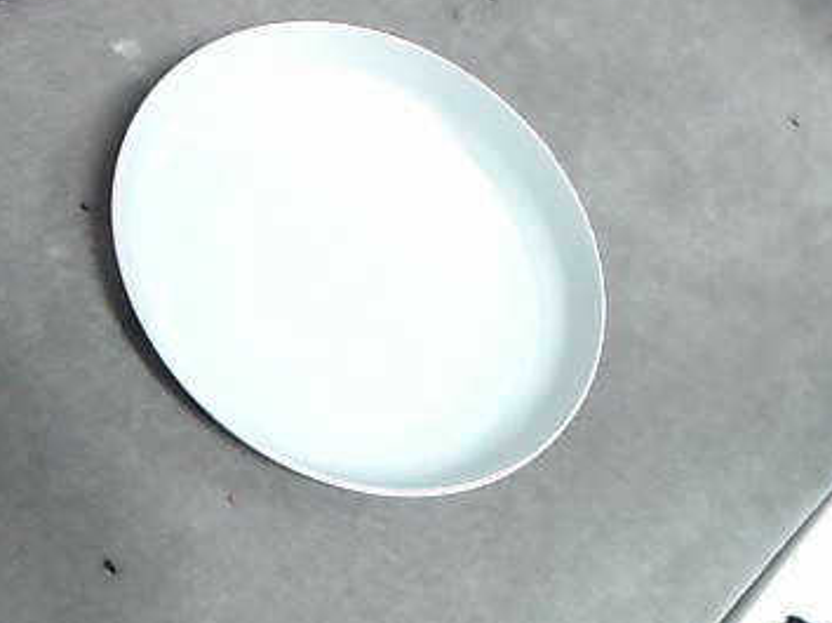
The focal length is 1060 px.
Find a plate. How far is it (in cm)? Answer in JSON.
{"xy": [358, 259], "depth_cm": 39.3}
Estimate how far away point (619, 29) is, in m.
0.501
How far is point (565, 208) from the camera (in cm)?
42.5
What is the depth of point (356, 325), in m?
0.381
